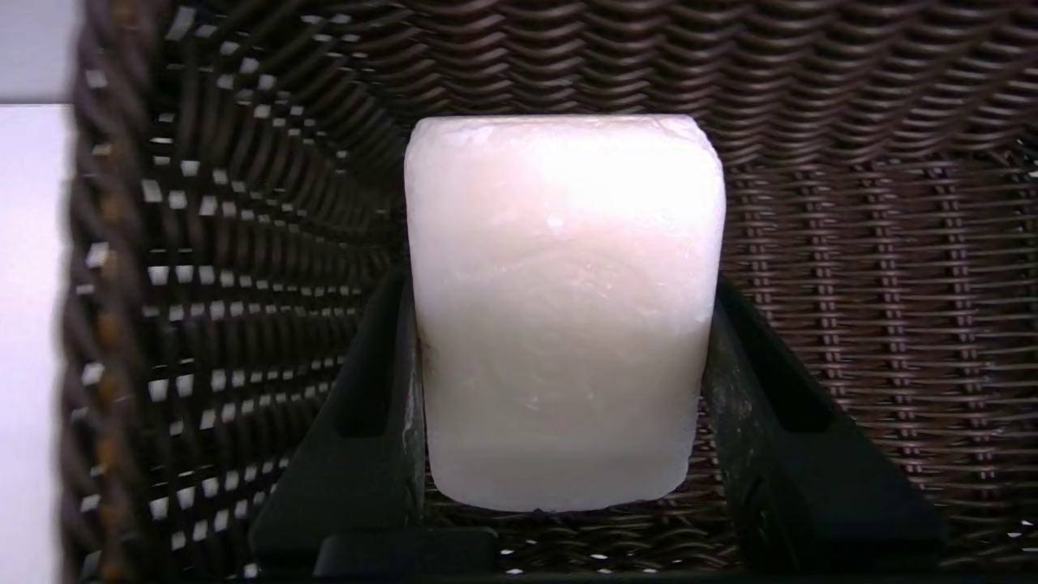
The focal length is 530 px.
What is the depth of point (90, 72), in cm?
10.0
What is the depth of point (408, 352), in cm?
10.1
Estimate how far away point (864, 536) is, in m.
0.07
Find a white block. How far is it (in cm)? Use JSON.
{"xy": [559, 308], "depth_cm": 10.4}
